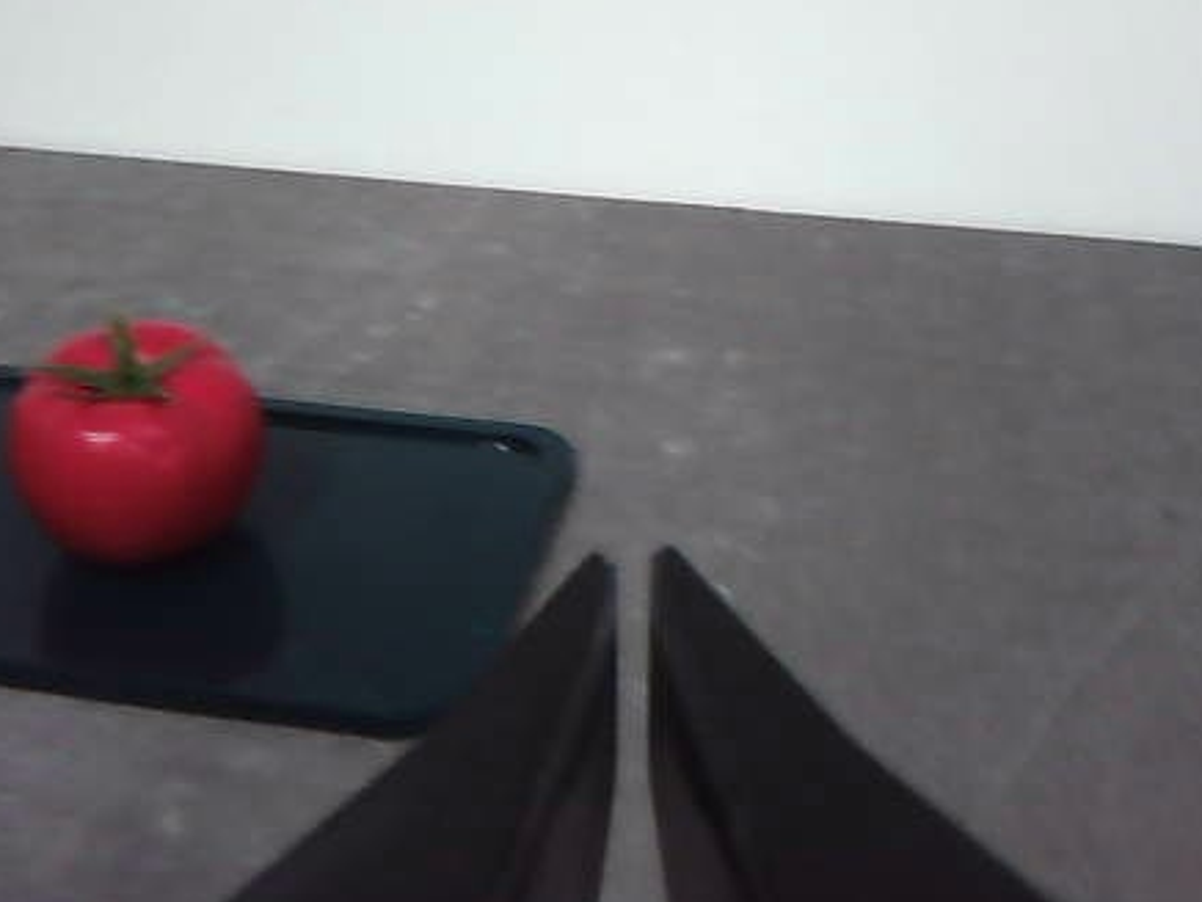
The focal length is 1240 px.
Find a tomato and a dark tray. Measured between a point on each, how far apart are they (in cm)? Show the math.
Tomato: at (136, 423), depth: about 38.8 cm
Dark tray: at (368, 580), depth: about 41.2 cm
Offset in the image plane: about 8.6 cm
Depth offset = 41.2 - 38.8 = 2.4 cm
Total distance = sqrt(offset in the image plane^2 + depth offset^2) = sqrt(8.6^2 + 2.4^2) = 8.9 cm
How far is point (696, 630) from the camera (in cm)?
10.3
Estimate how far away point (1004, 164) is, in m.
0.717
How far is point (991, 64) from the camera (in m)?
0.696
